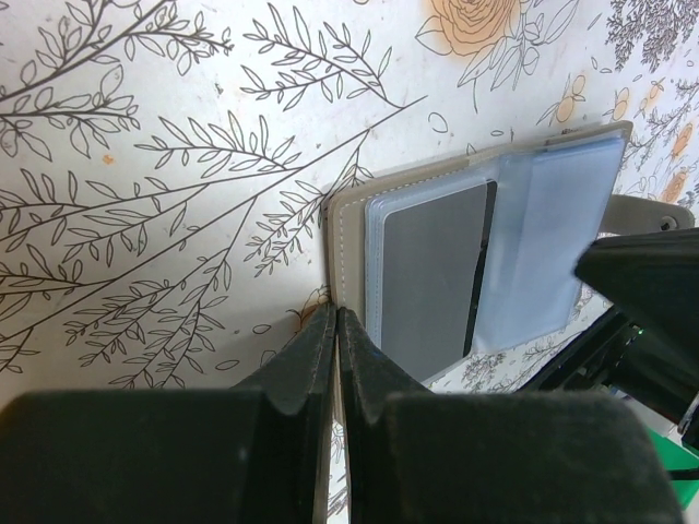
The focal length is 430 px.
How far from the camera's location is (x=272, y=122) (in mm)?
112

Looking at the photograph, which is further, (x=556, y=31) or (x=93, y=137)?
(x=556, y=31)

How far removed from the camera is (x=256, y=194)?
0.385 feet

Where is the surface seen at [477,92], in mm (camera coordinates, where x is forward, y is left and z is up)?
(148, -47, 60)

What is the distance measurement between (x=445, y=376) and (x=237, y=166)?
0.507ft

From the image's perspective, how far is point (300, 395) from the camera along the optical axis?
0.074 meters

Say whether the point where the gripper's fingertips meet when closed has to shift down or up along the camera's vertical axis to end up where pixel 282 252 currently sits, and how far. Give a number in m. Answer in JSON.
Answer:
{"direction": "up", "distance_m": 0.022}

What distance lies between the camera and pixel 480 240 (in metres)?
0.170

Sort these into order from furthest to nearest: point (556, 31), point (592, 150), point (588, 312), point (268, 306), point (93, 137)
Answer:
1. point (588, 312)
2. point (592, 150)
3. point (556, 31)
4. point (268, 306)
5. point (93, 137)

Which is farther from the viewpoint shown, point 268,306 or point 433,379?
point 433,379

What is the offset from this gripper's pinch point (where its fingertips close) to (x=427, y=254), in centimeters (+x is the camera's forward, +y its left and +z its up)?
(0.6, -3.3, 2.2)

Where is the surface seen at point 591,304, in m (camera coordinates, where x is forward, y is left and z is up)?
(0.289, -0.170, -0.026)

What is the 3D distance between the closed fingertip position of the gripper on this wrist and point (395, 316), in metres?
0.025

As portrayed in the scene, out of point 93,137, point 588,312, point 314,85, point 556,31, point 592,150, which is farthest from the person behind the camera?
point 588,312

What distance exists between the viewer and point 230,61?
10.0 centimetres

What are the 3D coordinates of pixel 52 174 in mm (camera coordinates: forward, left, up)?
(89, 61, 19)

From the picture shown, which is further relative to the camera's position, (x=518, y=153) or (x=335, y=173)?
(x=518, y=153)

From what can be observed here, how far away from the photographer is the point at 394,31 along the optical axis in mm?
120

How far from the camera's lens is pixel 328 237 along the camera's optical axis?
0.137 metres

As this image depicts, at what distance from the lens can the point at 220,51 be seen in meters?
0.098

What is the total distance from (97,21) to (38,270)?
5.4 cm

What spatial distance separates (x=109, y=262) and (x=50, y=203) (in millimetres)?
19

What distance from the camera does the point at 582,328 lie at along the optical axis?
29.9 centimetres

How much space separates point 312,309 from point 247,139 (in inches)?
2.42

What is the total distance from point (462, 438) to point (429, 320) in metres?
0.144

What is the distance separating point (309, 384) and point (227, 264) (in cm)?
5.4

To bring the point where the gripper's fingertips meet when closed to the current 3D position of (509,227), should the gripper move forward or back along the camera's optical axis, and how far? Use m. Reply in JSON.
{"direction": "forward", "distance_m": 0.027}
